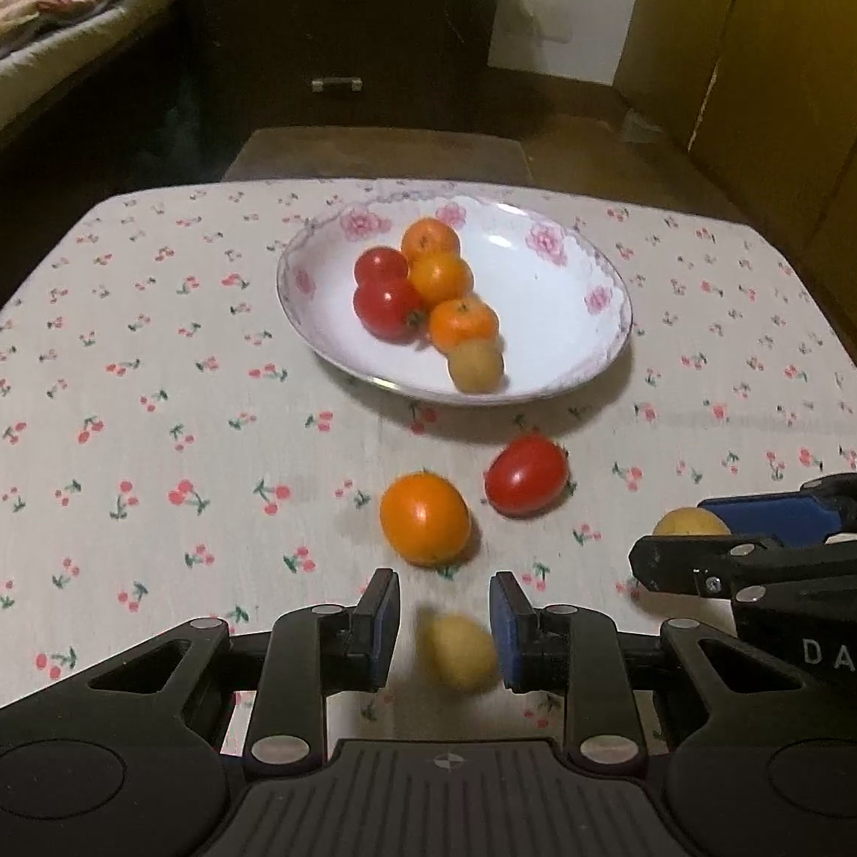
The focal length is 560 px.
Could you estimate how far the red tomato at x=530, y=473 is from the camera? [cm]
22.3

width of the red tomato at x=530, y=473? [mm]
37

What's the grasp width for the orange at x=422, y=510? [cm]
3.6

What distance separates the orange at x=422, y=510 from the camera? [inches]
7.9

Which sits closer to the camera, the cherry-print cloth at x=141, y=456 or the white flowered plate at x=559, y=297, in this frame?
cherry-print cloth

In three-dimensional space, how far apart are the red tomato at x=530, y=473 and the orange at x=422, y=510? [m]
0.050

